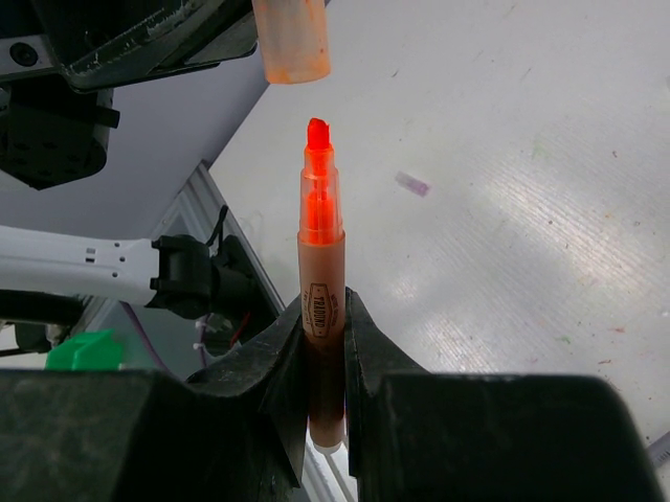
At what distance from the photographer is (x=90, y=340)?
2.395 ft

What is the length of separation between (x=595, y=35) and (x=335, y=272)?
42.7 cm

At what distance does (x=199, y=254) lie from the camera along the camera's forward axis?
48.6 cm

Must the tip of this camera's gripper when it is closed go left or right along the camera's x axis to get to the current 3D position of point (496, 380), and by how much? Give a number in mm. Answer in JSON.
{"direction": "right", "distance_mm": 18}

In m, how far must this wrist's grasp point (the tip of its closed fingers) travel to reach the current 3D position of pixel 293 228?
0.42

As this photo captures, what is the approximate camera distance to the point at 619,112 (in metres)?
0.35

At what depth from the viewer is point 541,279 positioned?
0.36 m

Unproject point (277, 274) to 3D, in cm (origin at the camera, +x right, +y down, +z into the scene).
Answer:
(-8.9, 3.5, 56.0)

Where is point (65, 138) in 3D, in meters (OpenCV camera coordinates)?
(-0.146, -0.058, 0.214)

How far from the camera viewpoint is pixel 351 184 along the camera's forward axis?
1.706 ft

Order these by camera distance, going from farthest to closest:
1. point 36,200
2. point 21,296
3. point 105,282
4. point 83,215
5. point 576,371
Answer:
point 21,296 > point 83,215 > point 36,200 > point 105,282 > point 576,371

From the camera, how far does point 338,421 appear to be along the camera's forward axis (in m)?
0.12

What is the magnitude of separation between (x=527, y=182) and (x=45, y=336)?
3.638 ft

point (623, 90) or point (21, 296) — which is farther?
point (21, 296)

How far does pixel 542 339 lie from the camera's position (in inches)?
13.63

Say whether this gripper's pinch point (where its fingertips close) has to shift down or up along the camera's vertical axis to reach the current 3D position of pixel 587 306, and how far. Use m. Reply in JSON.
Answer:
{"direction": "down", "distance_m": 0.029}

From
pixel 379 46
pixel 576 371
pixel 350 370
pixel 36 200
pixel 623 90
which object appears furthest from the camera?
pixel 36 200

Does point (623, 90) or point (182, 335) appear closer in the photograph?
point (623, 90)

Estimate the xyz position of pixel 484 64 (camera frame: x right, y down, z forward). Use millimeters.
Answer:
(155, -203, 447)

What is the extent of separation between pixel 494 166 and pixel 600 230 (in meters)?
0.12

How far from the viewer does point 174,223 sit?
75.1 centimetres

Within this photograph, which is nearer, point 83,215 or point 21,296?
point 83,215

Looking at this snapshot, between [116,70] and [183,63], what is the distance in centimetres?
2.1

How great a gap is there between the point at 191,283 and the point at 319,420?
0.38 meters

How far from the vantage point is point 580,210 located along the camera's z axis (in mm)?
353

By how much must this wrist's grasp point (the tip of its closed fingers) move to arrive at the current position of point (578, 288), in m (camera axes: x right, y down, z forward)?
(0.202, 0.014, 0.191)

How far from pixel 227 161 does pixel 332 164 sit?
66.1 cm
